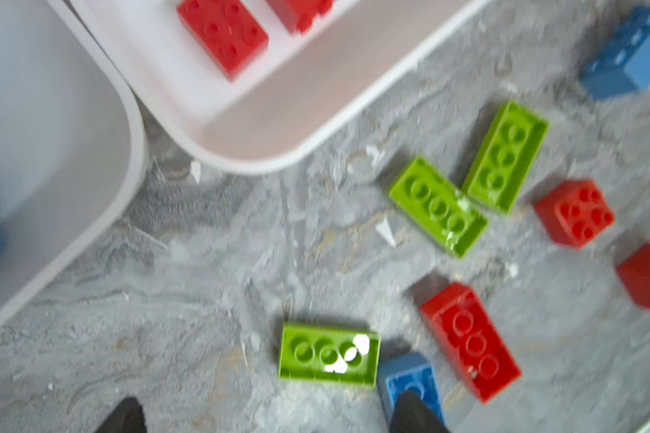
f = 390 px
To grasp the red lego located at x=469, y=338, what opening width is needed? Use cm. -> Maybe 3.4 centimeters.
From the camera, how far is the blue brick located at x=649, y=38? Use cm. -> Looks like 23.5 centimeters.
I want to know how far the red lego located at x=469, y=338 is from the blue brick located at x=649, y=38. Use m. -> My estimate is 0.204 meters.
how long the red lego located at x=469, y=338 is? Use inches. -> Around 2.7 inches, longest side.
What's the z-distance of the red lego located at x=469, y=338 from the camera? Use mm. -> 244 millimeters, roughly.
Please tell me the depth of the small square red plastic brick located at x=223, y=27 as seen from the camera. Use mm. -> It's 223 millimeters away.
